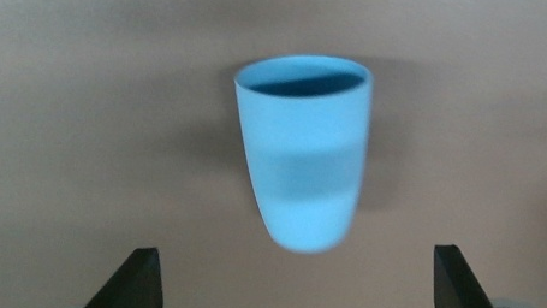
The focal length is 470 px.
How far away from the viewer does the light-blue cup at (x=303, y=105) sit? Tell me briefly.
The camera is separated from the light-blue cup at (x=303, y=105) by 225mm.
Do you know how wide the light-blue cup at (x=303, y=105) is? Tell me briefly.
Edge to edge, the light-blue cup at (x=303, y=105) spans 64mm.
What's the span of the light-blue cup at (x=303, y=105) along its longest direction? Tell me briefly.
The estimate for the length of the light-blue cup at (x=303, y=105) is 113mm.
